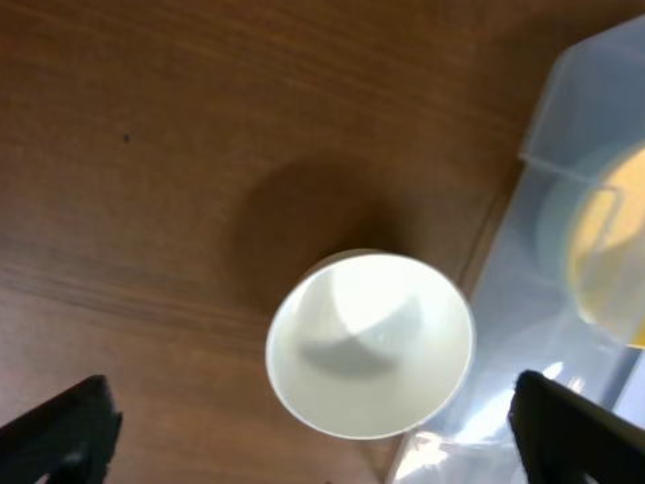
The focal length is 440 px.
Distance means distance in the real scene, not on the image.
The estimated distance from the point at [555, 202] to the point at [354, 328] is 15.4 centimetres.
The estimated depth of the point at [172, 253] from the camera is 27.2 centimetres.
Relative to the camera, the point at [354, 328] sits at a depth of 29.6 centimetres.
Relative to the camera, the point at [191, 233] sits at a depth of 26.9 centimetres.
The Euclidean distance from the point at [411, 346] to the point at [534, 164] measures 14.0 centimetres.
The camera is separated from the point at [140, 206] by 26.2 centimetres.
From the viewpoint of this photo, the point at [555, 202] is 27.9 centimetres away.
From where the picture was taken, the point at [411, 346] is about 29.4 centimetres away.
